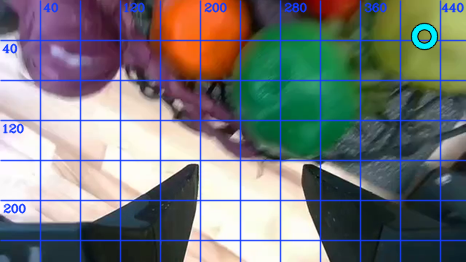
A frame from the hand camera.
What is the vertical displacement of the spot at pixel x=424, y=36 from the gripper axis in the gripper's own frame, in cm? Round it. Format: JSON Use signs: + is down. {"down_cm": -6}
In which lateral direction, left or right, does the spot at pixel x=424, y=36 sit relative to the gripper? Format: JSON {"result": "right"}
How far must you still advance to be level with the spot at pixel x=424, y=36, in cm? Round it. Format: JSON {"result_cm": 4}
